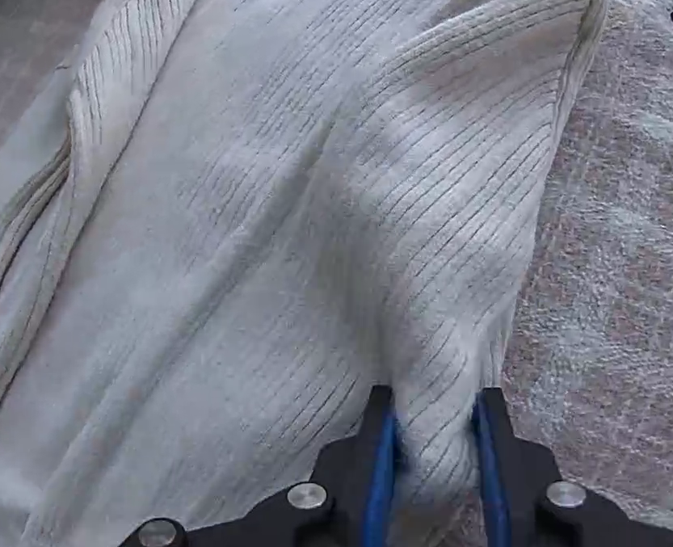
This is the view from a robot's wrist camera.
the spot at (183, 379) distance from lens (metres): 0.149
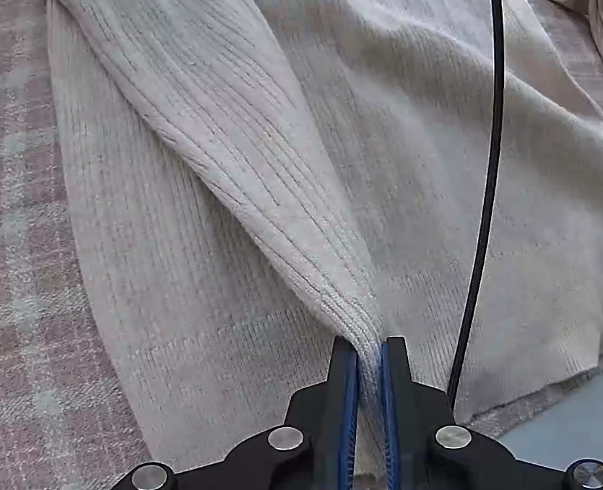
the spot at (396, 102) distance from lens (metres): 0.221
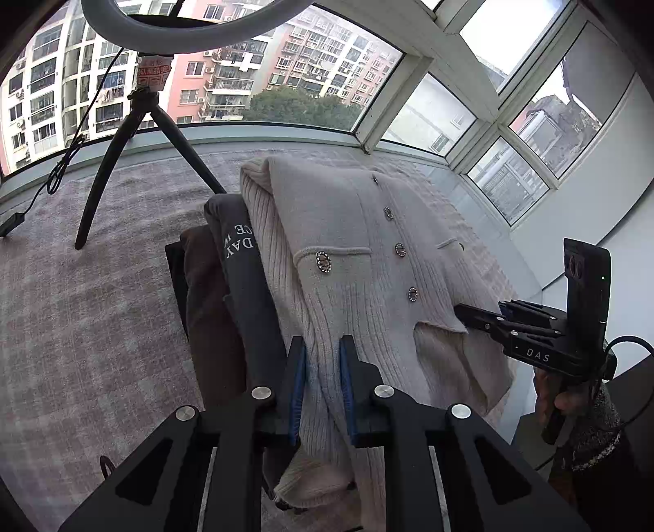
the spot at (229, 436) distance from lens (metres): 0.057
